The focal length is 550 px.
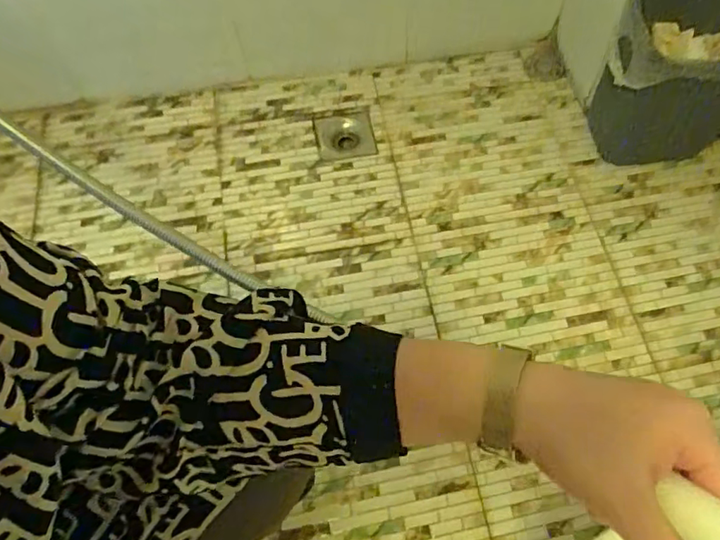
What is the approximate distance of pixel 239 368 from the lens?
300mm

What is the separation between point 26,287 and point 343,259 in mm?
638

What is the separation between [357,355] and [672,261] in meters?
0.75

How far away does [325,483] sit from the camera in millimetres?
725

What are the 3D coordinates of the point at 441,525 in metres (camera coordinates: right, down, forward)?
(0.107, 0.328, 0.687)

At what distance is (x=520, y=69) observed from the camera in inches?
40.89

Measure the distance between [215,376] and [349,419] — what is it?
0.246ft

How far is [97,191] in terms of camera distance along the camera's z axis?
1.722 feet

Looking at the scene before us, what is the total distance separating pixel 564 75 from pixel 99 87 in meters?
0.86

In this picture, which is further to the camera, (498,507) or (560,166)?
(560,166)

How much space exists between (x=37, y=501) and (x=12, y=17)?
95.2 cm

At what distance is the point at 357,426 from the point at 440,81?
0.90 metres

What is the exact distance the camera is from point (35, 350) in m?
0.26

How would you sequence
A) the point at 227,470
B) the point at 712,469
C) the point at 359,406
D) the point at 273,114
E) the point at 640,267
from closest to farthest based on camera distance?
1. the point at 712,469
2. the point at 359,406
3. the point at 227,470
4. the point at 640,267
5. the point at 273,114

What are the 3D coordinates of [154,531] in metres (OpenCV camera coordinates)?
(-0.130, 0.168, 0.364)

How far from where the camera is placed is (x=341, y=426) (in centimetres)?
29.1

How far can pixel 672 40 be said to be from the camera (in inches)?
32.20

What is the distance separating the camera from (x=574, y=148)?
94.7 cm

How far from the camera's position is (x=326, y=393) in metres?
0.29

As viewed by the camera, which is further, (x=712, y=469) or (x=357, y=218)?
(x=357, y=218)

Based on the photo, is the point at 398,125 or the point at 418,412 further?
the point at 398,125

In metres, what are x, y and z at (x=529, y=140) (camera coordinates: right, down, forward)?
(0.308, -0.234, 0.965)

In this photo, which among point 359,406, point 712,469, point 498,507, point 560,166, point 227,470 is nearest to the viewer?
point 712,469
